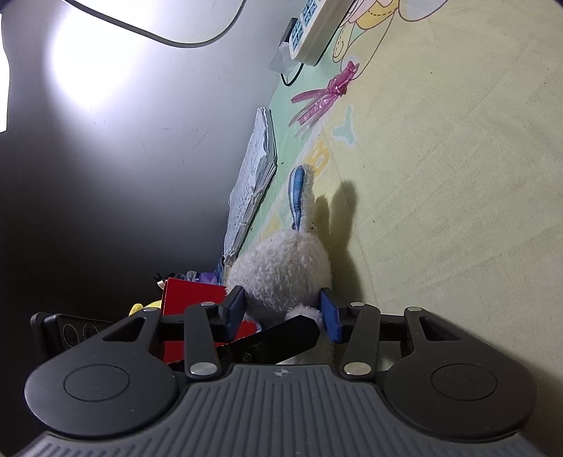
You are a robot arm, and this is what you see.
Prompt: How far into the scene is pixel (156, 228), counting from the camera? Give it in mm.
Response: 883 millimetres

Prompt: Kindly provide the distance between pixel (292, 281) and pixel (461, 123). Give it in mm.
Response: 117 millimetres

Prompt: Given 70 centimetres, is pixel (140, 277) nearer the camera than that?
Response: no

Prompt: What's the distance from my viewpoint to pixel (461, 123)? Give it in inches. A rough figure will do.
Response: 4 inches

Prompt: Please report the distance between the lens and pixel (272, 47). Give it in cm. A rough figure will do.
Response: 42 centimetres

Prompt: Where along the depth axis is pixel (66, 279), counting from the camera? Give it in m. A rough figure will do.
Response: 1.27 metres

